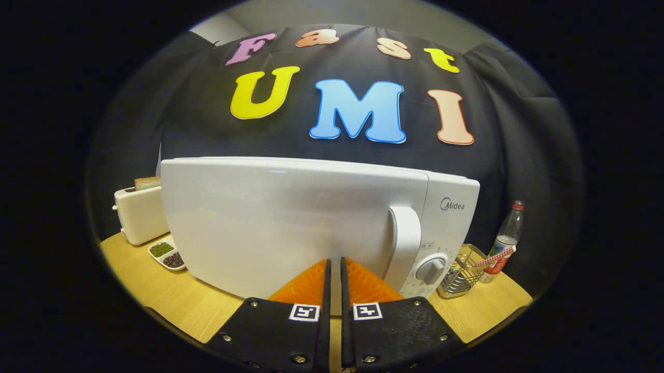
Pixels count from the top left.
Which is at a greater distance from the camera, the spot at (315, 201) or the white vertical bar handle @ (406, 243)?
The spot at (315, 201).

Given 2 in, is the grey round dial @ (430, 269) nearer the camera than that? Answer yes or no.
No.

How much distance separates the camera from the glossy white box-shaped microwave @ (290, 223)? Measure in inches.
4.9 in.

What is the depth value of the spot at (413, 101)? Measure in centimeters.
47.0 cm.

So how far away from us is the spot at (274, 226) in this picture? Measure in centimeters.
12.5 cm.

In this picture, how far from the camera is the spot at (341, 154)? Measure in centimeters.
50.1 cm.

